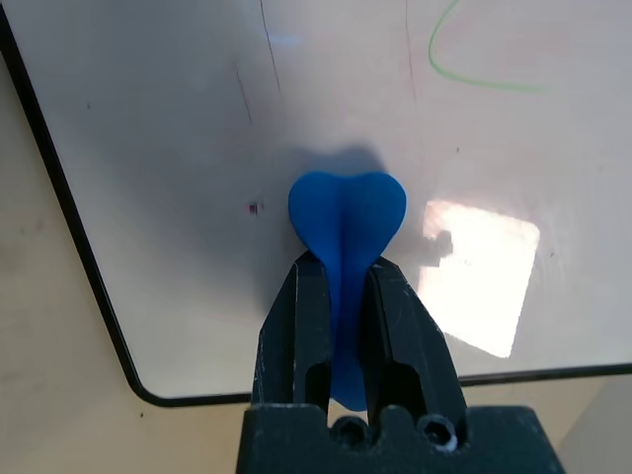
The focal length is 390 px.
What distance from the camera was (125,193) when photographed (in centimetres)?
12.1

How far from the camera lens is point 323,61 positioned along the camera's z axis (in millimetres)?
107

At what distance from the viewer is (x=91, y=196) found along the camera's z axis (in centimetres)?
12.0

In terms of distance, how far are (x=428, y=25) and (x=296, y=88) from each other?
3.9cm

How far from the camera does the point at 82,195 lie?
0.392ft

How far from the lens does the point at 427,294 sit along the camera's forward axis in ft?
0.431

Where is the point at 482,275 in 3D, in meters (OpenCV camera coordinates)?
(0.057, 0.013, 0.128)

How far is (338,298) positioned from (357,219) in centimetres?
2.2

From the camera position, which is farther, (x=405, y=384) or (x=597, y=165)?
(x=597, y=165)

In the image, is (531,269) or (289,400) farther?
(531,269)

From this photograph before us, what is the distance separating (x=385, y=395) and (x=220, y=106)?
0.088 meters

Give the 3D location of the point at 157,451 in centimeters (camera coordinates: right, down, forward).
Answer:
(-6.0, 8.4, 15.0)

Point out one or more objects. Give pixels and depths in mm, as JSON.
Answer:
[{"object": "green stroke", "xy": [473, 81], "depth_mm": 107}, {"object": "blue eraser", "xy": [349, 207], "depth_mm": 106}]

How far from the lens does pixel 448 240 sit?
12.4 centimetres

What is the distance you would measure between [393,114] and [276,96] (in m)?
0.034

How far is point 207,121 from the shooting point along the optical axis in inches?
4.45

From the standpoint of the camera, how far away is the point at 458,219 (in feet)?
0.396

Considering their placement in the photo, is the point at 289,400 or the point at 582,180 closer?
the point at 289,400
